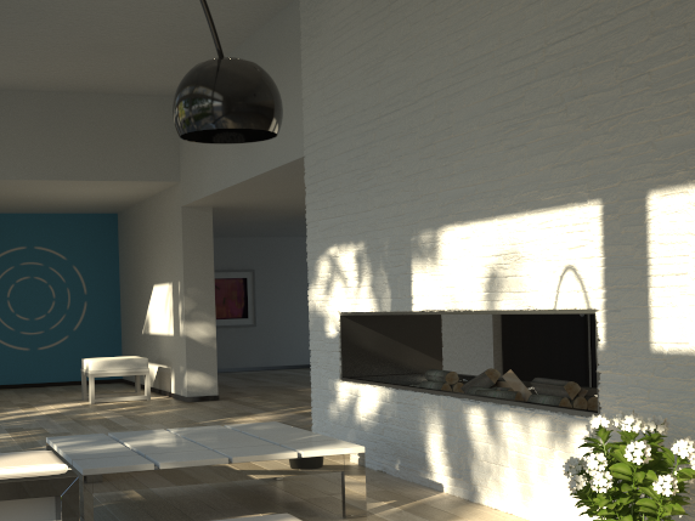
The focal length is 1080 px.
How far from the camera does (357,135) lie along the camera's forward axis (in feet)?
20.3

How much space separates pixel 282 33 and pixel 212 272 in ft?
11.7

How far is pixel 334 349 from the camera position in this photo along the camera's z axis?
650cm

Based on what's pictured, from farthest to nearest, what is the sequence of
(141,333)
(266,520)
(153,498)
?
1. (141,333)
2. (153,498)
3. (266,520)

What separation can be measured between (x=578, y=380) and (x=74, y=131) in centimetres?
524

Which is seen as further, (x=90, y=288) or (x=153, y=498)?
(x=90, y=288)

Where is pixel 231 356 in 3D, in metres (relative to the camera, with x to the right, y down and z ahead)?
(-1.68, 1.39, 15.49)

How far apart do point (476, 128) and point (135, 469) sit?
2.12 m

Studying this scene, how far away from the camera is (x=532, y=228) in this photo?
4.48 m

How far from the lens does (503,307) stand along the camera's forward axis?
15.4 feet

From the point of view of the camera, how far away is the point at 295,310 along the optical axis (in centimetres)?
1589

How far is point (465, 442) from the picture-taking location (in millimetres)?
5001

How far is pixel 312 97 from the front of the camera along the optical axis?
681 cm

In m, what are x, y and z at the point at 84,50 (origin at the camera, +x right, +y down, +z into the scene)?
(-2.13, -1.70, 8.74)

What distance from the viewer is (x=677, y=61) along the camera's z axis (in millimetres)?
3652

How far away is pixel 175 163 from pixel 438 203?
5.90 metres

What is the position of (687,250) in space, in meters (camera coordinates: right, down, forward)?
(1.12, -0.03, 3.61)

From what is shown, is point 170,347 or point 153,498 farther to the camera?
point 170,347

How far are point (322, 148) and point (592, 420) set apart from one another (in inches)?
141

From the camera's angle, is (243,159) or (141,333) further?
(141,333)

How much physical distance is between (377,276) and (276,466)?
170 cm

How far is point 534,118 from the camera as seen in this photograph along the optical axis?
14.6 feet

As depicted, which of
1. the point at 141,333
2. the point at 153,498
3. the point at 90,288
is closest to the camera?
the point at 153,498
